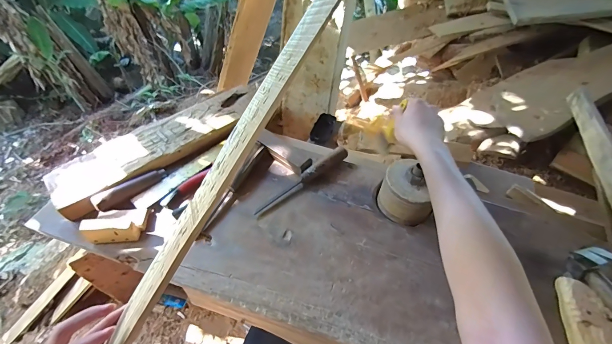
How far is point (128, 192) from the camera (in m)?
0.551
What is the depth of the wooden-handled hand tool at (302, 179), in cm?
60.2
